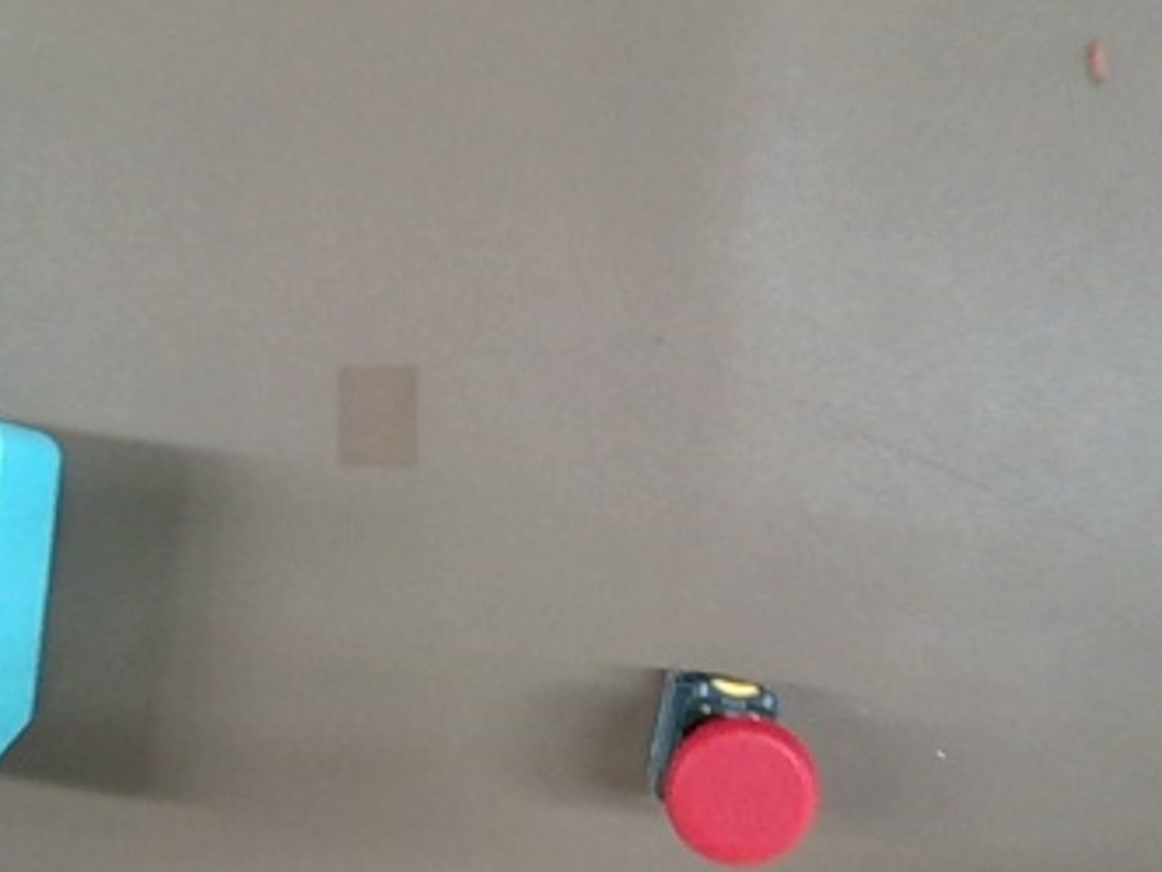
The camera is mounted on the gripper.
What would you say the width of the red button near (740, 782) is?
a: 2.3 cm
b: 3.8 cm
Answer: b
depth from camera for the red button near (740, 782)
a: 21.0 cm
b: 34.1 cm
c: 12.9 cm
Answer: b
